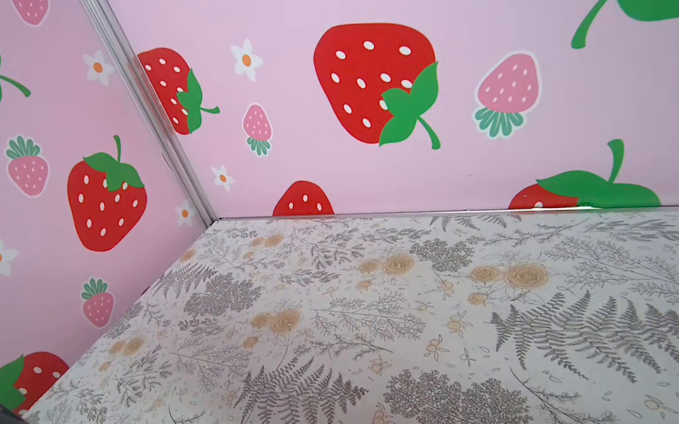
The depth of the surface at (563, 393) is 354 millimeters.
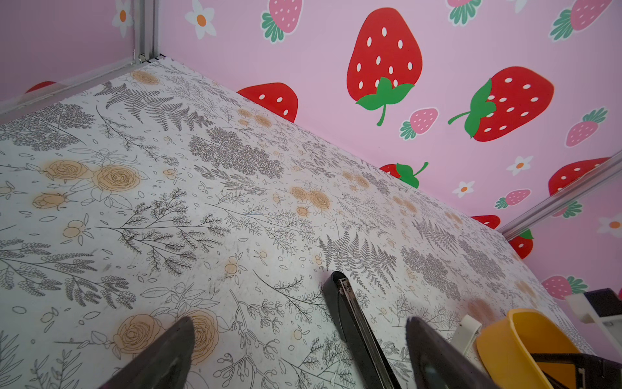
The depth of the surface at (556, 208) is 693 millimeters.
